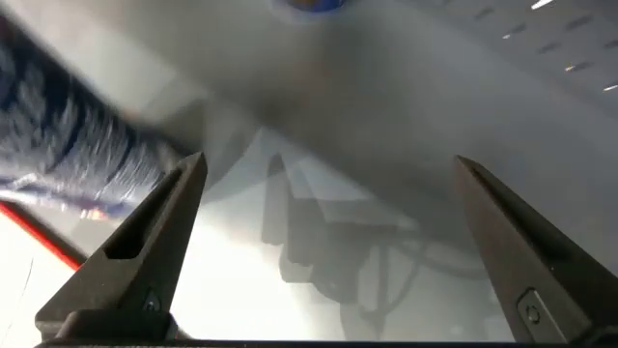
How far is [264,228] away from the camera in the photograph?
227mm

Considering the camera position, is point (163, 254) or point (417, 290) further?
point (417, 290)

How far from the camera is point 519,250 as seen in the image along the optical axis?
0.084m

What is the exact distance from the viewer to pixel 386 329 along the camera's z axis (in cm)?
21.1

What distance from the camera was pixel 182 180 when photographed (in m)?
0.103

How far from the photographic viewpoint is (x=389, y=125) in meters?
0.249

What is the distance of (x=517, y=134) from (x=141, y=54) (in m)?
0.310

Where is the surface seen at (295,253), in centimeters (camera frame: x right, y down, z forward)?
(-0.8, 5.7, 22.3)

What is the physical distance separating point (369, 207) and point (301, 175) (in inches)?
2.17

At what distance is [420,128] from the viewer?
249mm

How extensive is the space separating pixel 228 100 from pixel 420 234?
0.586 feet

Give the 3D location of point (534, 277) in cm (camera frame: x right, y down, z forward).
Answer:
(5.6, 2.6, 7.8)

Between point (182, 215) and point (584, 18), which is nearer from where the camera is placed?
point (182, 215)

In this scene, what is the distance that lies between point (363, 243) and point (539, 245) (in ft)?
0.481

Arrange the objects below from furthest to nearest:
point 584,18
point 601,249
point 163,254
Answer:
point 601,249
point 584,18
point 163,254

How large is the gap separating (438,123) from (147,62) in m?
0.241

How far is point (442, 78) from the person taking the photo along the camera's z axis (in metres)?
0.260

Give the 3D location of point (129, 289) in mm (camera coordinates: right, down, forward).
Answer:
(-39, 26, 70)

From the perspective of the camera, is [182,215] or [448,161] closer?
[182,215]

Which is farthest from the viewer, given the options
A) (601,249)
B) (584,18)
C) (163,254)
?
(601,249)

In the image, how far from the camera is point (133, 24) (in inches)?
10.60

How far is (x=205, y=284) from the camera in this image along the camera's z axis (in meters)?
0.216

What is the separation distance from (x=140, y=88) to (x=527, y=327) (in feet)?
0.914
